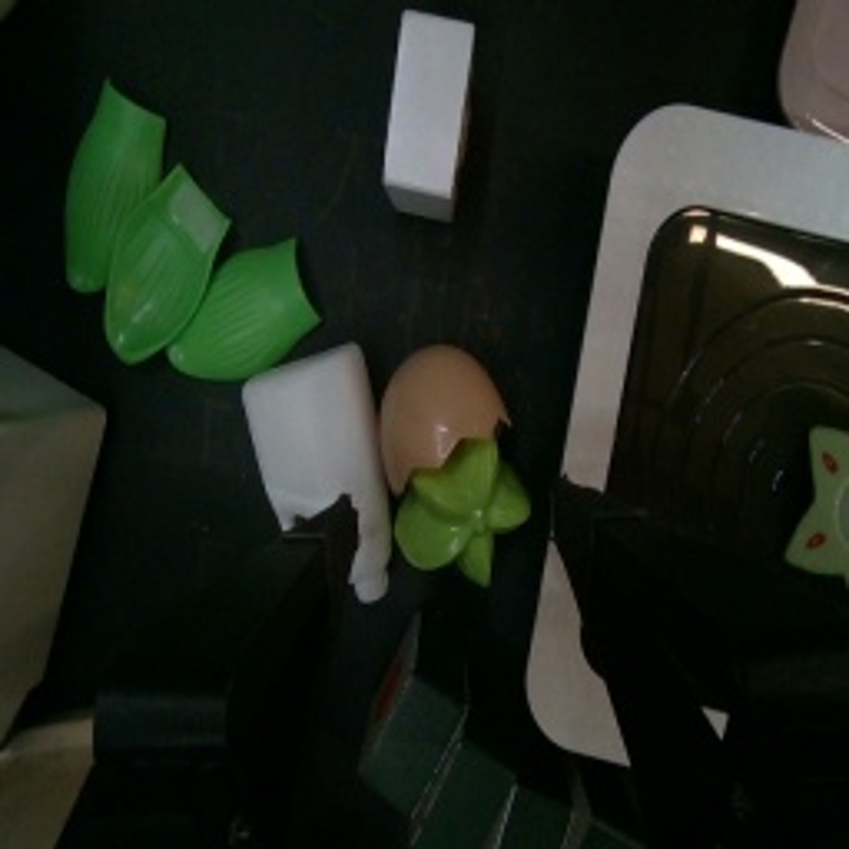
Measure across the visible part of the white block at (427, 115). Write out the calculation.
Actual span: about 2.1 cm
Opposite edges: (389, 111), (465, 120)
Apparent span = sqrt((465 - 389)^2 + (120 - 111)^2) = 77 px
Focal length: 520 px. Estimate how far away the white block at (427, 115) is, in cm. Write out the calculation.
Depth = focal length * actual span / apparent span = 520 * 2.1 / 77 = 14.2 cm
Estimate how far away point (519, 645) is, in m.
0.200
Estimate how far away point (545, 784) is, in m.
0.171
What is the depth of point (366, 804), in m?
0.210
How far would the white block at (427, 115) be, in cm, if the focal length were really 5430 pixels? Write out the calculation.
Depth = focal length * actual span / apparent span = 5430 * 2.1 / 77 = 148.1 cm
